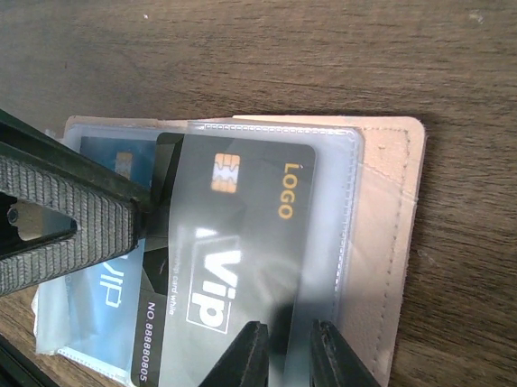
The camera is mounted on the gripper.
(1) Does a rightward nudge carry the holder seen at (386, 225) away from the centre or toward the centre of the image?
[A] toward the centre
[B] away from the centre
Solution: B
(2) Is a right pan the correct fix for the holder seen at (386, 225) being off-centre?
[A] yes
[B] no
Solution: A
